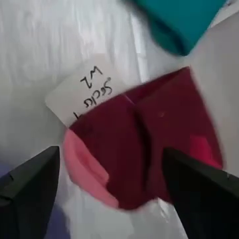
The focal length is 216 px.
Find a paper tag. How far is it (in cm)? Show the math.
Pixel: (84, 93)
Edges: (52, 111), (114, 70)
Apparent size = √((114 − 52)² + (111 − 70)²) = 74 px
Physical size ≈ 5.1 cm
Depth = focal length × physical size ÷ apparent size = 216 × 5.1 ÷ 74 = 14.9 cm
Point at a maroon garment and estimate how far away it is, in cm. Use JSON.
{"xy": [154, 139], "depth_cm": 14.3}
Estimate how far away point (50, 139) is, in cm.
15.4
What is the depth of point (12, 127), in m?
0.151
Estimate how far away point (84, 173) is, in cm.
13.2
